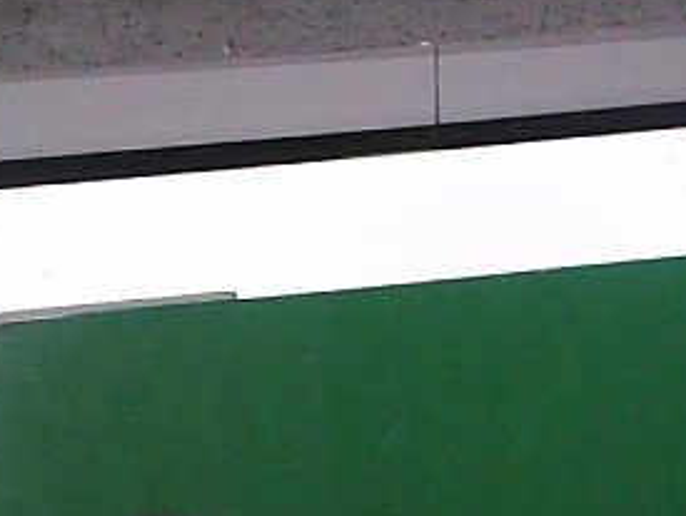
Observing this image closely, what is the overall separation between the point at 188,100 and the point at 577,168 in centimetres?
17.6

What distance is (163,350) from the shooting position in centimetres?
38.5

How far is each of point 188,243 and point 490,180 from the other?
135mm

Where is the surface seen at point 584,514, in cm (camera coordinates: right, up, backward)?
(6.5, -6.9, -32.2)

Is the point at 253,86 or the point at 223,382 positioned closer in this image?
the point at 223,382

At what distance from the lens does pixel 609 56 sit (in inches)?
21.76

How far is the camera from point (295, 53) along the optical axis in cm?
53.3

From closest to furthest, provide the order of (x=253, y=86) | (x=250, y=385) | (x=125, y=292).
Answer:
(x=250, y=385) < (x=125, y=292) < (x=253, y=86)

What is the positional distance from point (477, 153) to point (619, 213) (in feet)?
0.249

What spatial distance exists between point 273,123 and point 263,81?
0.024 metres

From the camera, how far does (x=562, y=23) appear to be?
1.741 ft

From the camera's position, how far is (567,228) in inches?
20.57

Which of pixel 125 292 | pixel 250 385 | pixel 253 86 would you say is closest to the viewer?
pixel 250 385

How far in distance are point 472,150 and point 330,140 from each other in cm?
6.6

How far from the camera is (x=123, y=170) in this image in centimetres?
57.9

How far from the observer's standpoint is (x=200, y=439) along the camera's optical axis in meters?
0.356

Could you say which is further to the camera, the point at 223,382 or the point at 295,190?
the point at 295,190

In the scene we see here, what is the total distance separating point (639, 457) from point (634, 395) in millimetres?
25

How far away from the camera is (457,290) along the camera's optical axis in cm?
39.6

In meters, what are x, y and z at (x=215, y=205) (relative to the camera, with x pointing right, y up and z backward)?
(-0.055, 0.023, -0.550)

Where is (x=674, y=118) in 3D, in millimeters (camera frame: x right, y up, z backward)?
(159, 67, -579)

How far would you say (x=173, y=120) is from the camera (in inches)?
22.14

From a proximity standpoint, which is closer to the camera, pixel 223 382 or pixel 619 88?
pixel 223 382
